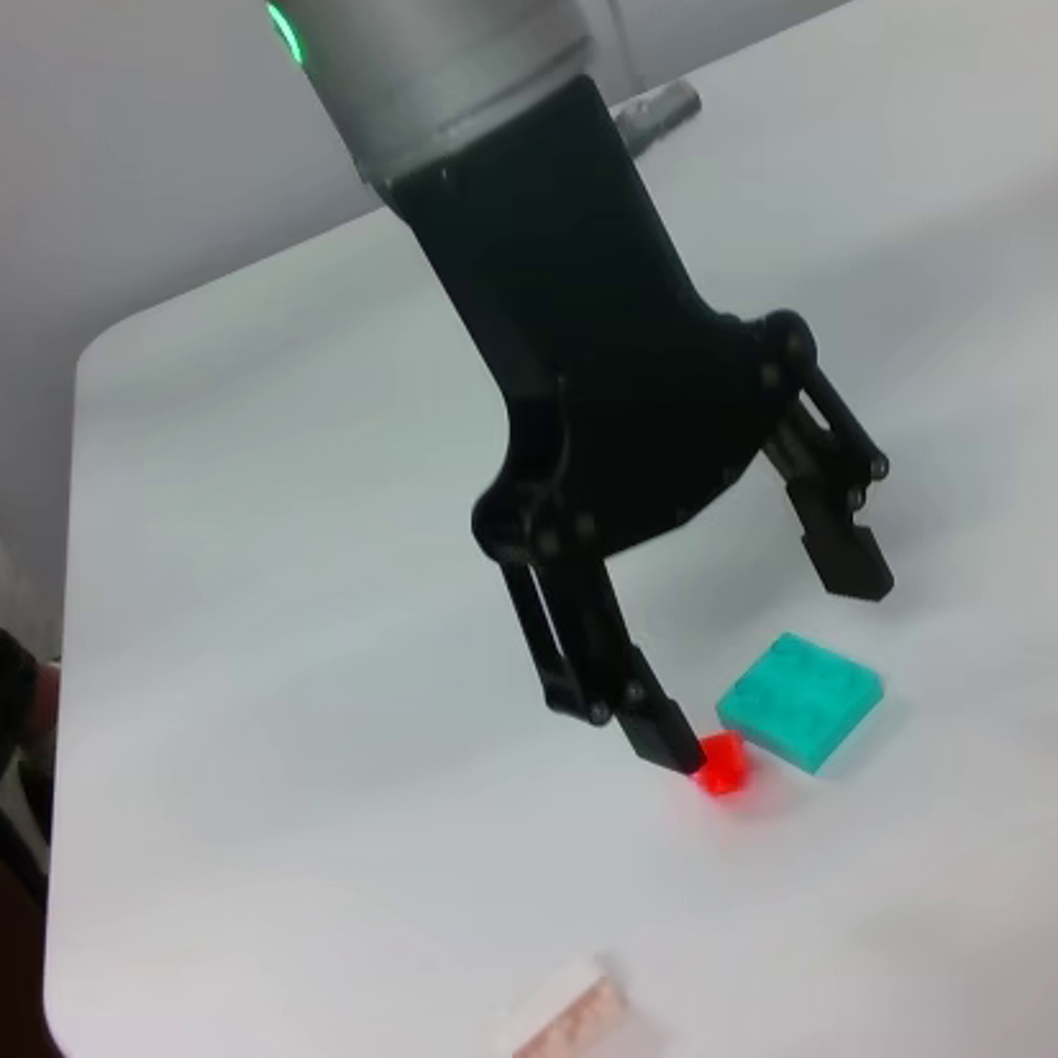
<question>If the red block at <723, 774> were knocked straight sideways toward the closer of the photo's left and right edges, which edge would it head for, right or left?
[A] left
[B] right</question>
<answer>[B] right</answer>
<question>Nudging the red block at <723, 774> so it sits nearer the image's vertical centre line means moving it which way, right or left?
[A] right
[B] left</question>
<answer>[B] left</answer>
